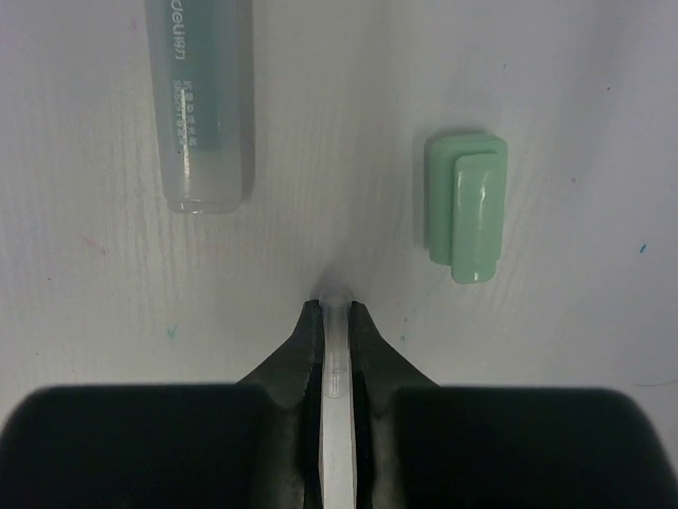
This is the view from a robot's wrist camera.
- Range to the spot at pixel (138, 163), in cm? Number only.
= 13.0
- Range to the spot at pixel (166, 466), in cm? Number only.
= 3.0
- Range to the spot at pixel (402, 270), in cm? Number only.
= 14.8
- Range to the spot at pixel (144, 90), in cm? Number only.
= 12.2
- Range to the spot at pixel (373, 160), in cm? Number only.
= 13.3
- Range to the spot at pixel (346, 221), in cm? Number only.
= 14.0
